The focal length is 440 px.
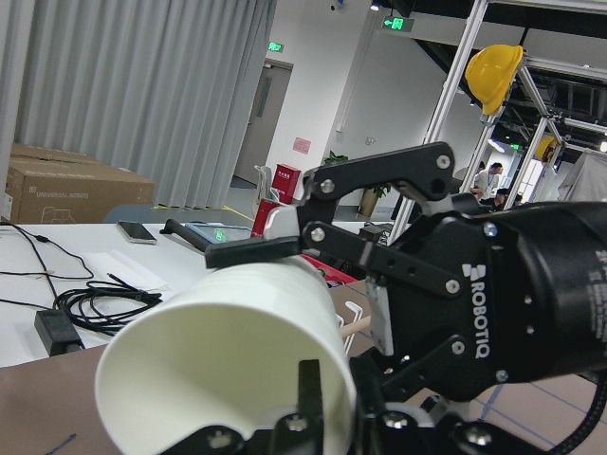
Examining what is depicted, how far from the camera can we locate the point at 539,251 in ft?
0.55

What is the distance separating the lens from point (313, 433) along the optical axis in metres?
0.11

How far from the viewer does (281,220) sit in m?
0.18

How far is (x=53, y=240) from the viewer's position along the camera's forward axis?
1148mm

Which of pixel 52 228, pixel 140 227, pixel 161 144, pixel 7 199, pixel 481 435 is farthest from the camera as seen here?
pixel 161 144

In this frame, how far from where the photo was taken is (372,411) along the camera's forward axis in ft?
0.40

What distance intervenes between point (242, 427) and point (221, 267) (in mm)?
67

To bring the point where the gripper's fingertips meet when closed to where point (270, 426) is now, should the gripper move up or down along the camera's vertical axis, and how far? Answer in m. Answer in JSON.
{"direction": "down", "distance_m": 0.023}

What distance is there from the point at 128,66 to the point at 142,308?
3325 mm

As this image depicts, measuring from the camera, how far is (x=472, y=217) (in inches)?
7.25

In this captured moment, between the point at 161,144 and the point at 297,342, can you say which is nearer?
the point at 297,342

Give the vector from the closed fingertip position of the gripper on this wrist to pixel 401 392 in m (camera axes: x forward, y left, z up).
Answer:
(0.018, -0.026, -0.009)

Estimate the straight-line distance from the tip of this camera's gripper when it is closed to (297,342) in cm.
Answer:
3.2

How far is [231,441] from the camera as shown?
0.343ft

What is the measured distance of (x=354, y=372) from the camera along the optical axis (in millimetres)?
146

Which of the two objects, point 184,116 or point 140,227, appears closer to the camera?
point 140,227

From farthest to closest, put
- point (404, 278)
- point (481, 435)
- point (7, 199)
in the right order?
point (7, 199)
point (404, 278)
point (481, 435)

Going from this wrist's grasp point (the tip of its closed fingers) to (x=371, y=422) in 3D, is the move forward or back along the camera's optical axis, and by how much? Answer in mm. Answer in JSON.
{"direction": "back", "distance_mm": 44}

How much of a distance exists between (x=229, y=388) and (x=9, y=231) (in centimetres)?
116.4

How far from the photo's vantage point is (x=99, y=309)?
891mm

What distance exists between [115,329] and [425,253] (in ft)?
2.56

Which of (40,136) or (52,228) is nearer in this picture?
(52,228)

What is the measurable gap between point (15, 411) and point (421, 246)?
527 mm

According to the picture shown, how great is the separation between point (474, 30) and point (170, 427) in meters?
1.39

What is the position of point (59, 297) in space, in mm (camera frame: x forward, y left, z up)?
(864, 485, -133)

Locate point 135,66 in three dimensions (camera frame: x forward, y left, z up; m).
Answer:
(3.666, 1.424, 1.358)

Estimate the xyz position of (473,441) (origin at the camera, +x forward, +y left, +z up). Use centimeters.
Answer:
(10.4, -4.0, -5.0)
